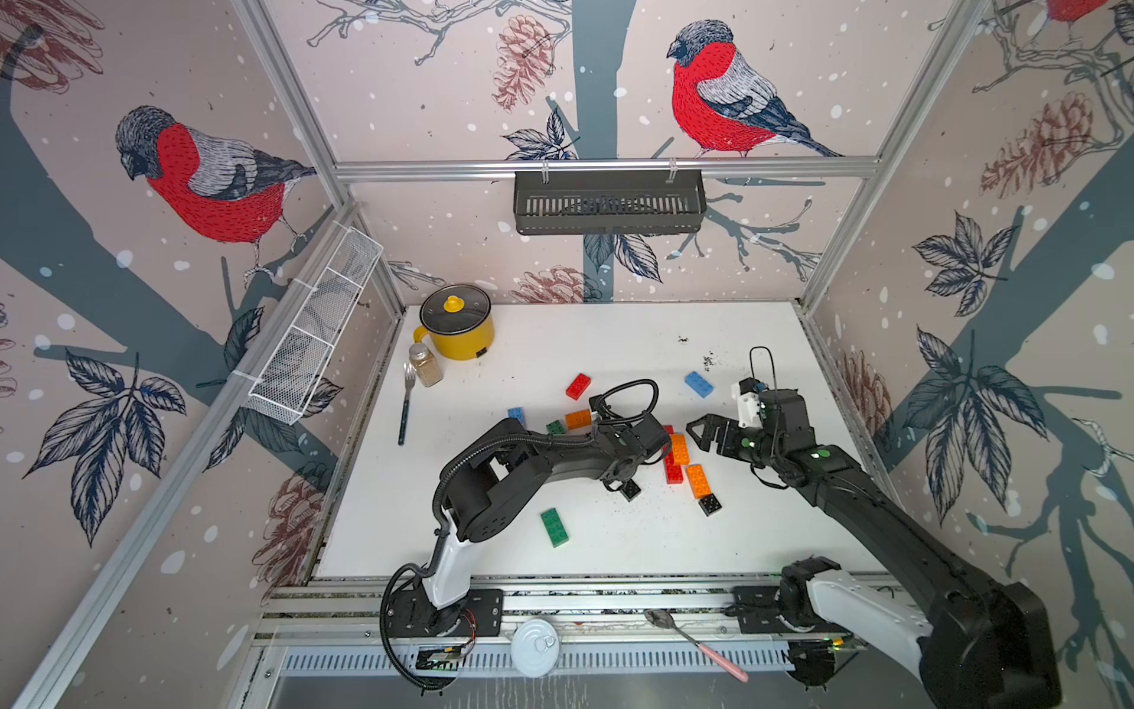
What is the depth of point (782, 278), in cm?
121.2
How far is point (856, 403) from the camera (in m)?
1.06
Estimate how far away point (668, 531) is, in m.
0.84
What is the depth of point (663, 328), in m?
1.18
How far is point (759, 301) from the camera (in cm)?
126.1
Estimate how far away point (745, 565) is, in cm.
80.4
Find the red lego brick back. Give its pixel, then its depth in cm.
(579, 386), 103.2 cm
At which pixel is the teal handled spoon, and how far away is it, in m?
(409, 373), 1.071 m
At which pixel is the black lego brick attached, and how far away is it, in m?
(710, 504), 0.851 m
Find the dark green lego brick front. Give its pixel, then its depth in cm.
(557, 534), 82.2 cm
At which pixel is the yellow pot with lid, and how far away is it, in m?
(457, 318), 1.134 m
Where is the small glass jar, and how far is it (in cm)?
(428, 370), 101.6 cm
